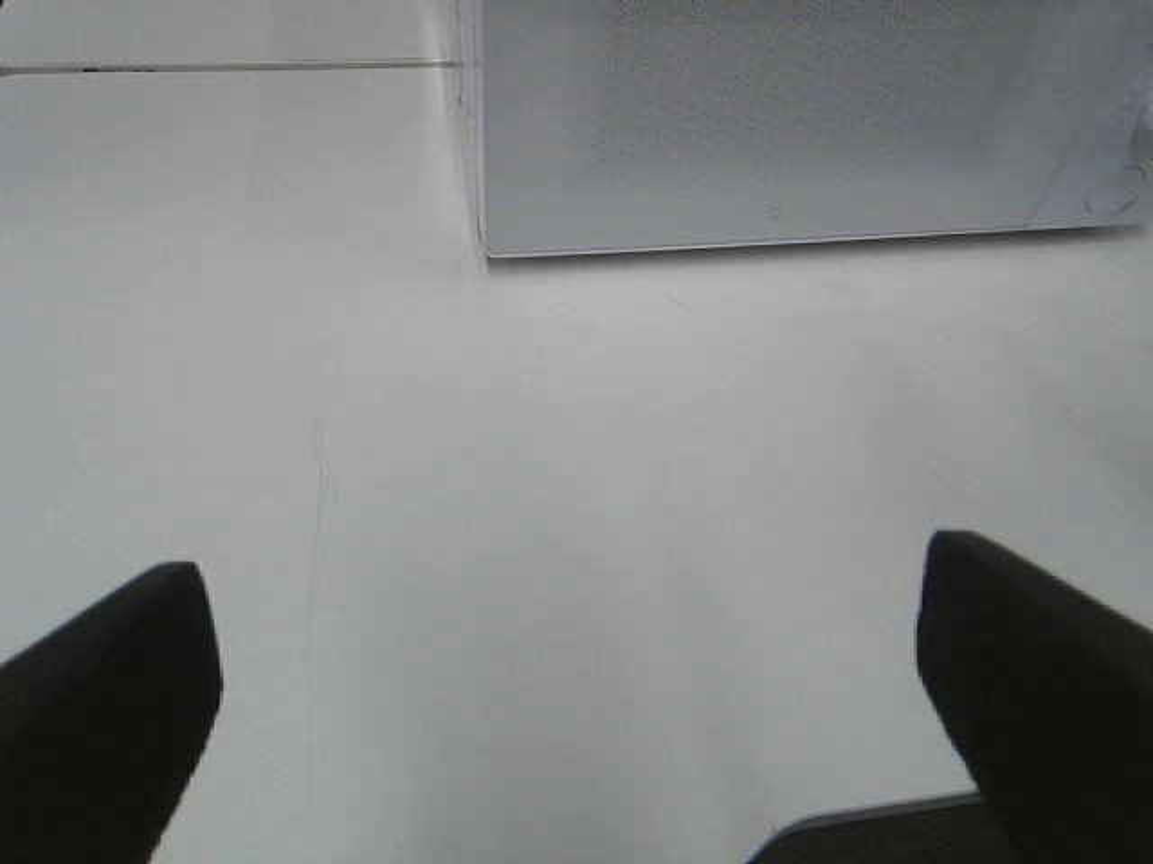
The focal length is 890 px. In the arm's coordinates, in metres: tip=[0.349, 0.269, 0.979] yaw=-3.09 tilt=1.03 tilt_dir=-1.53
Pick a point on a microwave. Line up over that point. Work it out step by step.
Microwave: pixel (631, 125)
Going straight down, the gripper lands: below the image
Offset right in the image: about 0.040 m
Offset up in the image: about 0.353 m
Image right, in the arm's axes = (cos(yaw), sin(yaw)) = (cos(-3.09), sin(-3.09)) = (-0.999, -0.052)
Image up, in the arm's axes = (-sin(yaw), cos(yaw)) = (0.052, -0.999)
Move = offset right * image right + offset up * image up = 0.040 * (-0.999, -0.052) + 0.353 * (0.052, -0.999) = (-0.022, -0.355) m
New position = tip + move = (0.349, 0.269) + (-0.022, -0.355) = (0.327, -0.086) m
Distance to move = sqrt((-0.022)^2 + (-0.355)^2) = 0.356 m
Already lined up (within 0.02 m)? 0.356 >= 0.02, so no
